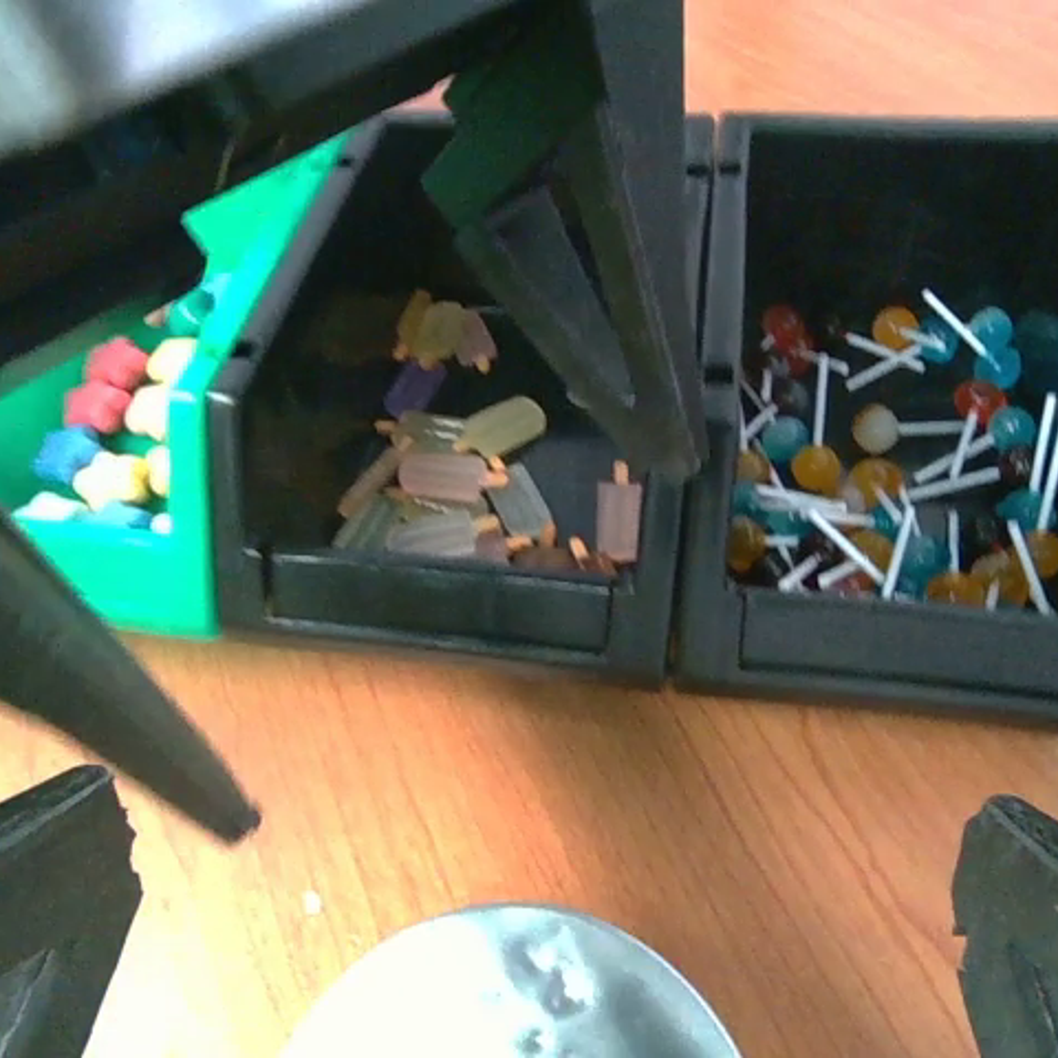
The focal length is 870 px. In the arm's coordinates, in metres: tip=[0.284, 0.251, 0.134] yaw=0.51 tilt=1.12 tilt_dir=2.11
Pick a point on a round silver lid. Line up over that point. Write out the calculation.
Round silver lid: at (499, 979)
Where the gripper would land: (576, 962)
Offset right in the picture ≈ -0.013 m
Offset up in the picture ≈ -0.002 m
Picture right, in the arm's axes = (cos(yaw), sin(yaw)) = (cos(0.51), sin(0.51)) = (0.873, 0.488)
Picture up, in the arm's axes = (-sin(yaw), cos(yaw)) = (-0.488, 0.873)
Move = offset right × picture right + offset up × picture up = -0.013 × (0.873, 0.488) + (-0.002) × (-0.488, 0.873) = (-0.010, -0.008) m
Target = tip + move = (0.284, 0.251) + (-0.010, -0.008) = (0.274, 0.243) m
Distance to move = √((-0.010)² + (-0.008)²) = 0.013 m
Lined up already (within 0.02 m)? 0.013 < 0.02, so yes
